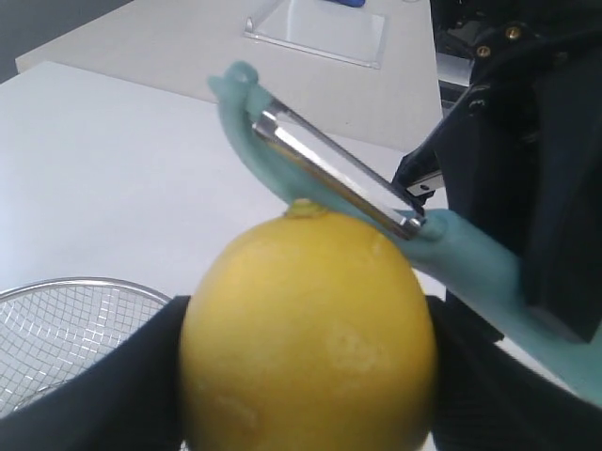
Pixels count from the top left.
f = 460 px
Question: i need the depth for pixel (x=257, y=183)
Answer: Roughly 58.2 centimeters.

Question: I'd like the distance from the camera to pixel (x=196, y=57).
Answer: Its depth is about 90.8 centimeters.

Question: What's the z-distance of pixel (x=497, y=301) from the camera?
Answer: It's 13.2 centimeters away.

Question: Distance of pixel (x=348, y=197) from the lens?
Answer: Pixel (x=348, y=197) sits about 13.1 centimeters away.

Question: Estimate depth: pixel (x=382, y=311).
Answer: The depth is 8.7 centimeters.

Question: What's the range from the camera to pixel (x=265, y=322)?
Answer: I'd say 8.4 centimeters.

